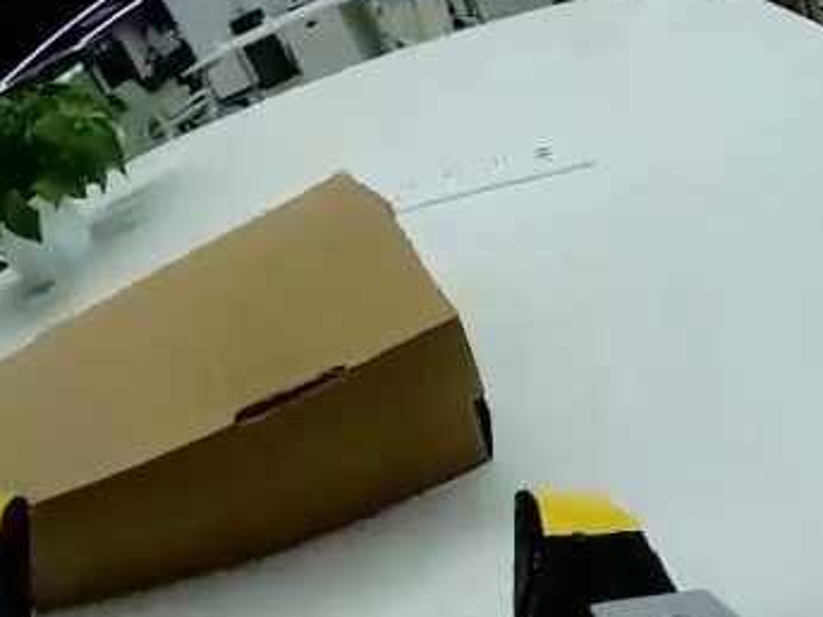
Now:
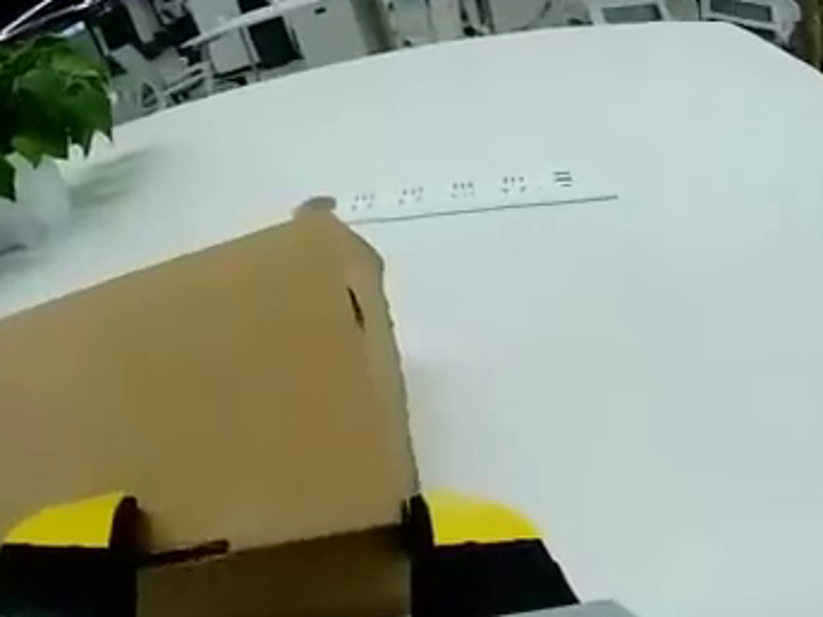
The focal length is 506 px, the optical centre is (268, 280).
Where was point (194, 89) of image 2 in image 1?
[199, 117]
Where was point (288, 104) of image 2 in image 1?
[293, 117]
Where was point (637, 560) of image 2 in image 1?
[633, 482]
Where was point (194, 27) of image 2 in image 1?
[192, 55]
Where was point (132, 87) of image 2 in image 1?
[138, 122]
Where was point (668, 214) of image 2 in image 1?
[643, 171]
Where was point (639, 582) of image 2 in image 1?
[637, 501]
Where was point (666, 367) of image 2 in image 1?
[646, 308]
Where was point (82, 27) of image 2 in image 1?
[80, 68]
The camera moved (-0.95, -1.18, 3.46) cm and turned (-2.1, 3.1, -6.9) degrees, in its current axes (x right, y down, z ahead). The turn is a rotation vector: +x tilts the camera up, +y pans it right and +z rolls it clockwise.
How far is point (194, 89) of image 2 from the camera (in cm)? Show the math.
Match in image 1: (199, 117)
Lens distortion: too large to triangulate
Depth ≈ 387.7 cm
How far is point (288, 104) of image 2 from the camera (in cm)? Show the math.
Match in image 1: (293, 117)
Lens distortion: too large to triangulate
Depth ≈ 75.3 cm
